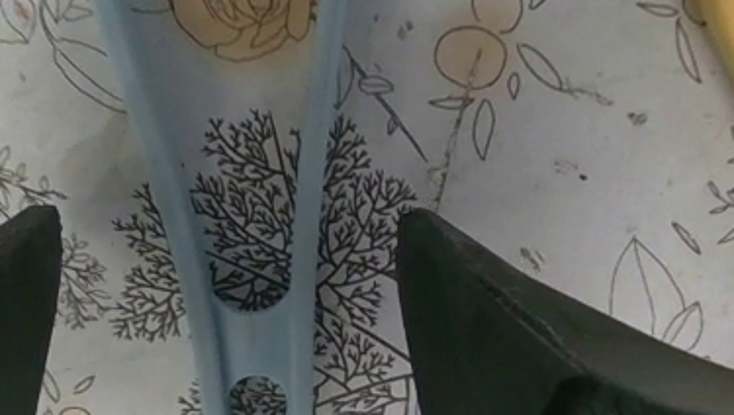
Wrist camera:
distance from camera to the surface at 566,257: 165 mm
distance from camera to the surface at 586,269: 166 mm
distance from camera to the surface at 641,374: 83 mm
